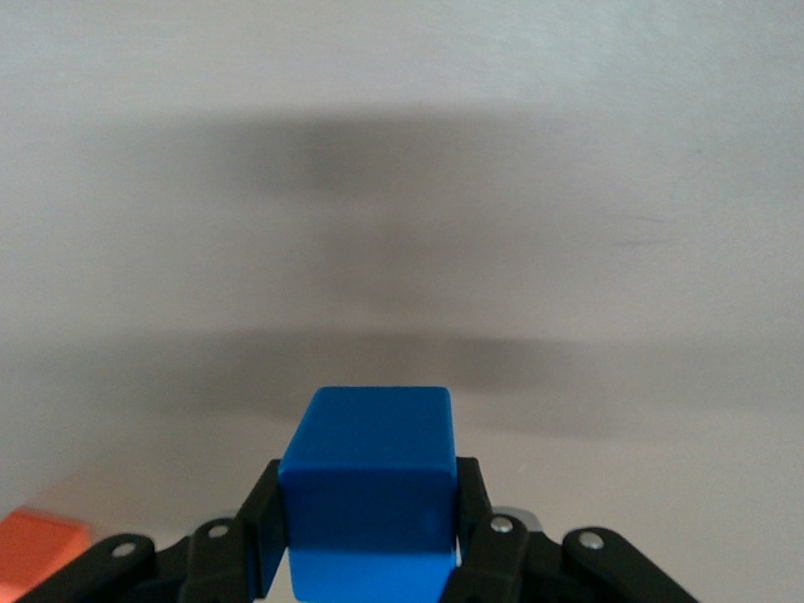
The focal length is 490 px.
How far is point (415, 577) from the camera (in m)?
0.134
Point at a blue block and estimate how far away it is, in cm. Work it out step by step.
Pixel: (367, 467)
Edge pixels: (283, 494), (455, 494)
Span in the image = 455 - 283 = 172 px
Actual span ~ 4.7 cm
Distance from the camera = focal length * actual span / span in the image = 490 * 4.7 / 172 = 13.4 cm
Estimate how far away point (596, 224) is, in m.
0.205
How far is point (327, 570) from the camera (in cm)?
13.5
